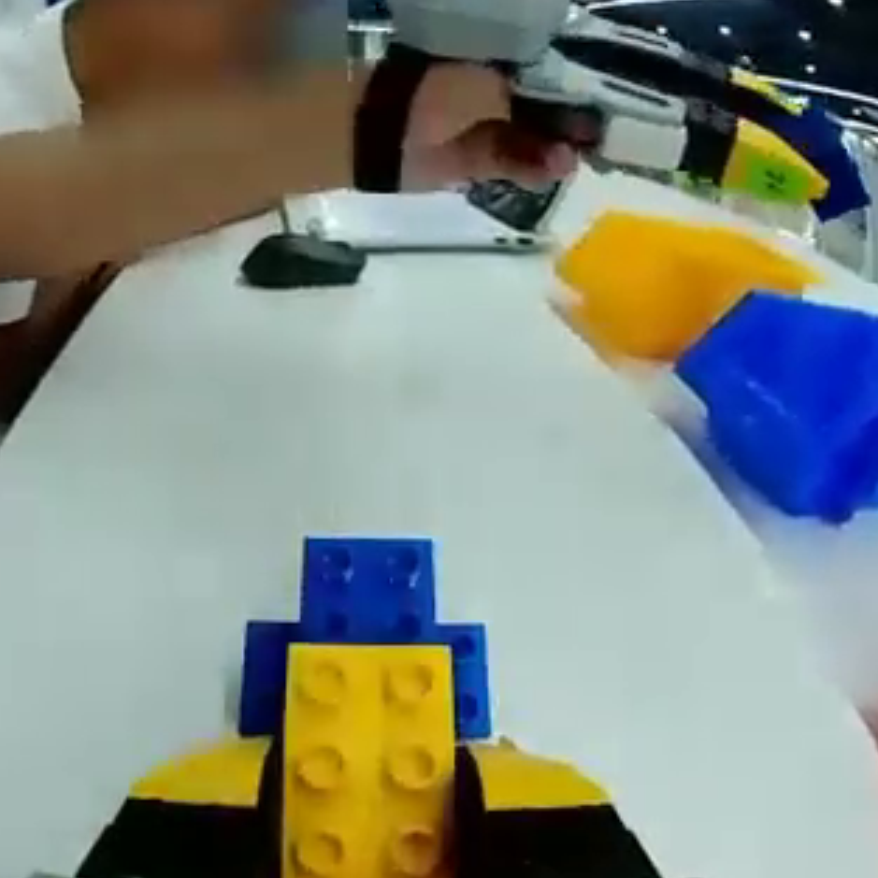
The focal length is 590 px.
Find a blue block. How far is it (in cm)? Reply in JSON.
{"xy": [368, 587], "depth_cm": 13.3}
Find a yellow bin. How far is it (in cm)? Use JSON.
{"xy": [654, 281], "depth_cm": 34.1}
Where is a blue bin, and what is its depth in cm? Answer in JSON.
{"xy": [842, 419], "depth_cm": 20.1}
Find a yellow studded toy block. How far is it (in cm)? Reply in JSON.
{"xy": [368, 708], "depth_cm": 10.3}
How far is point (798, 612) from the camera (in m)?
0.19
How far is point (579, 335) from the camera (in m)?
0.39
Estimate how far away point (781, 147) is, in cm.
16.1
